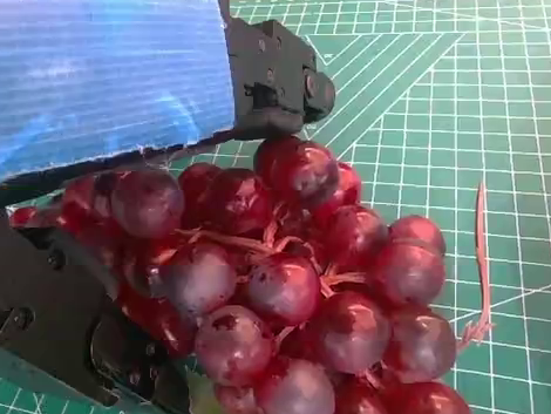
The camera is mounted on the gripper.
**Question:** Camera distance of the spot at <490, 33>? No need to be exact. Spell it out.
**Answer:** Twenty-three centimetres

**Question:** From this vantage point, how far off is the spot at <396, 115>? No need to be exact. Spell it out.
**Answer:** Twenty-one centimetres

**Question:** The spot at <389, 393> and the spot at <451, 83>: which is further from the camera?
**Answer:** The spot at <451, 83>

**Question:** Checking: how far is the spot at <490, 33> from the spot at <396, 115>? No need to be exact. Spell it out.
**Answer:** Seven centimetres

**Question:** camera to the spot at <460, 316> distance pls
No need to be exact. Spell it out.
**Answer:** Fifteen centimetres

